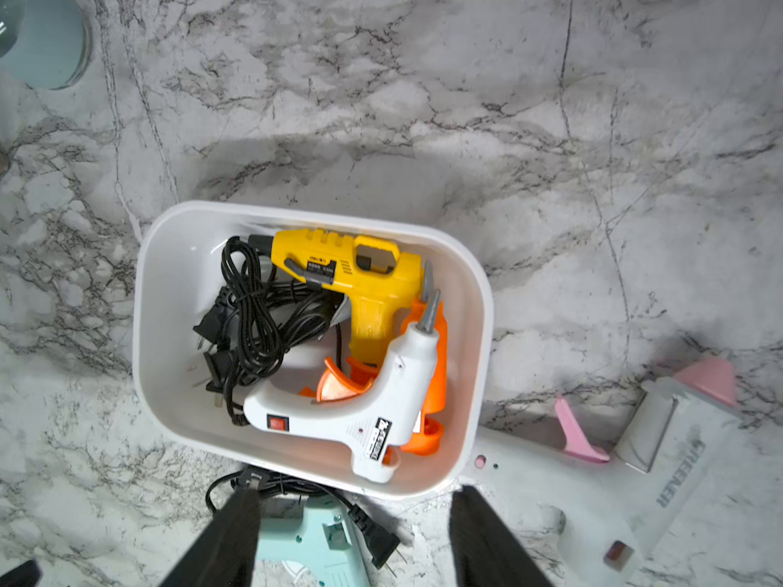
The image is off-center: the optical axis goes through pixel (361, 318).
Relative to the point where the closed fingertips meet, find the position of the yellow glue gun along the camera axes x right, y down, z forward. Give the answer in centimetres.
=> (-1.0, -8.1, 14.5)
